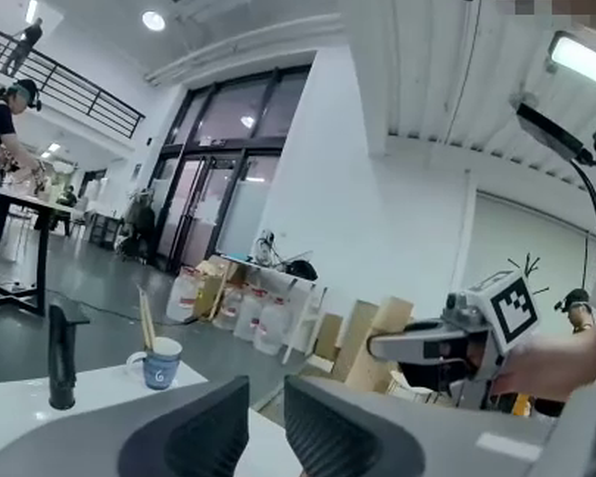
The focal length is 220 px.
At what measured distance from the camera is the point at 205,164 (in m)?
4.018

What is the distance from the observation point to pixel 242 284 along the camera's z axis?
253.9 centimetres

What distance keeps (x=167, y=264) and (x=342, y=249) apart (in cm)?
322.2

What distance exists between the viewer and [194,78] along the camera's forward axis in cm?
451.8

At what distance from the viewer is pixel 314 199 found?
278.2 centimetres

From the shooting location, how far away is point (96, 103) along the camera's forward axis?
375.6 centimetres

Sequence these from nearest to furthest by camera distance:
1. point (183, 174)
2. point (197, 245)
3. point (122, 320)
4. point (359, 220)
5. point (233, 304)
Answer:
point (122, 320) < point (233, 304) < point (359, 220) < point (197, 245) < point (183, 174)

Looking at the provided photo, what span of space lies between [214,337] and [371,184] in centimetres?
236.4

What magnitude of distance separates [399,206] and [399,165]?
0.510 metres

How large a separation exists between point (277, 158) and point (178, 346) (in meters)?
3.550

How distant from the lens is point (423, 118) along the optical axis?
6.856 ft

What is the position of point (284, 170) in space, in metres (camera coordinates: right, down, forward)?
(-0.171, -0.942, 3.022)

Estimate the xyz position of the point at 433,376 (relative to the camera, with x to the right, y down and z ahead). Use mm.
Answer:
(160, 152, 208)

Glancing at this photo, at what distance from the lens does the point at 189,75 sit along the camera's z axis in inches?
180.68

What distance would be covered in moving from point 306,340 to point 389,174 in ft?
6.855

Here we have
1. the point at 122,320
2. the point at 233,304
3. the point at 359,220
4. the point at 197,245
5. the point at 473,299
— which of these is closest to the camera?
the point at 473,299

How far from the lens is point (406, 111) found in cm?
207.8

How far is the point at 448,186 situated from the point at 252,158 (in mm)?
2958

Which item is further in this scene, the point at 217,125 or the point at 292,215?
the point at 217,125

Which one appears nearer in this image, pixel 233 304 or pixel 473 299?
pixel 473 299

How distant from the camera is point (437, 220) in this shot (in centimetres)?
224.8

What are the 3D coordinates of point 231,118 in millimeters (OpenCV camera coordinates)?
(-1275, -2456, 4167)

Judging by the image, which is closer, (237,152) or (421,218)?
(421,218)
